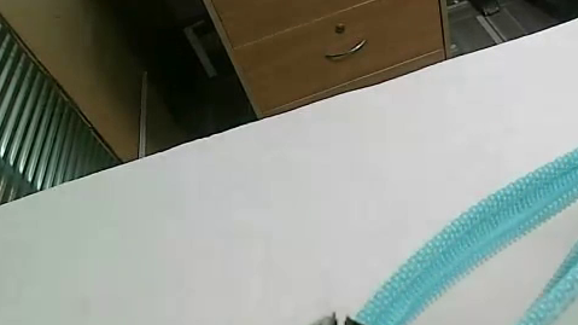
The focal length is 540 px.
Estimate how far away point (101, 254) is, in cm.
56.9
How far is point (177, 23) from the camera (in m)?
2.481
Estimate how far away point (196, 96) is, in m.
2.515
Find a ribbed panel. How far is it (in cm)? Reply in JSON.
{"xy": [31, 125], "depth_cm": 119.8}
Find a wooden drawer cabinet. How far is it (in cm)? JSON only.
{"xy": [286, 23], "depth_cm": 156.8}
